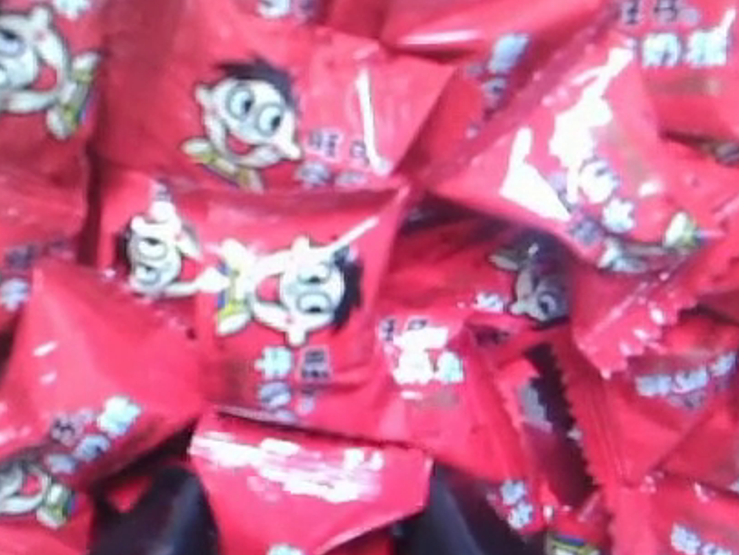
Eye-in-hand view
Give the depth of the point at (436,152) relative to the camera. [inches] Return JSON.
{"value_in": 4.2}

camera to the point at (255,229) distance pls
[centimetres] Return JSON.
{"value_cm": 10.0}

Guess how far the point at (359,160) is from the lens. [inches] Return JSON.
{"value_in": 4.0}

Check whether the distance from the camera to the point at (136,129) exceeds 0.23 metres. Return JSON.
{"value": false}

